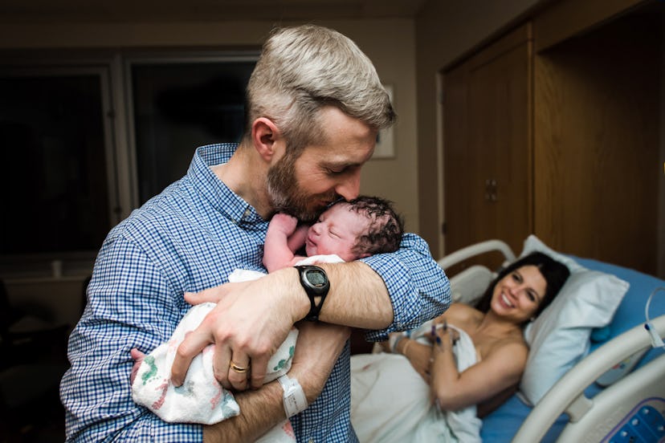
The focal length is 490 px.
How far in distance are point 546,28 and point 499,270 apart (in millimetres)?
1069

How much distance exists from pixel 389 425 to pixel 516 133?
1.58 metres

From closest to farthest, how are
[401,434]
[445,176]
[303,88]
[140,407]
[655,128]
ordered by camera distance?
[140,407] → [303,88] → [401,434] → [655,128] → [445,176]

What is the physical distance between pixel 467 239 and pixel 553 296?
1.38 meters

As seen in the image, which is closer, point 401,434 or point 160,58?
point 401,434

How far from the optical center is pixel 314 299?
79 centimetres

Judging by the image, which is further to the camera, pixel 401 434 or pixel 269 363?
pixel 401 434

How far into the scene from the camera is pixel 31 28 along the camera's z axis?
390 cm

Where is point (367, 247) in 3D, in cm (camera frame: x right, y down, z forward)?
(8, 6, 108)

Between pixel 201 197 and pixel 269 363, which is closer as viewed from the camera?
pixel 269 363

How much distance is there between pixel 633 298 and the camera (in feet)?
5.55

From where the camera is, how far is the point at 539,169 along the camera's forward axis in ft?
7.45

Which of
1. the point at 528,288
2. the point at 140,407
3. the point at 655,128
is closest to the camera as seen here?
the point at 140,407

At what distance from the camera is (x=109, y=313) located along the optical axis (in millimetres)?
753

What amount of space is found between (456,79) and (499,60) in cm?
67

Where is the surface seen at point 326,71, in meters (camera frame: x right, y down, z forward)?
(-0.01, -0.28, 0.92)

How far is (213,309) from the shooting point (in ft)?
2.46

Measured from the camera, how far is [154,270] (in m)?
0.80

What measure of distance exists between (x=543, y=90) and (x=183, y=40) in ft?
9.57

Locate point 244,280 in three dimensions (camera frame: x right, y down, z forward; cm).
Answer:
(-16, 10, 86)

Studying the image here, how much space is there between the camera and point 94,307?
0.76 meters

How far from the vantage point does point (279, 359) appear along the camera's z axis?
802 mm

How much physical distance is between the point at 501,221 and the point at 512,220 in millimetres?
141
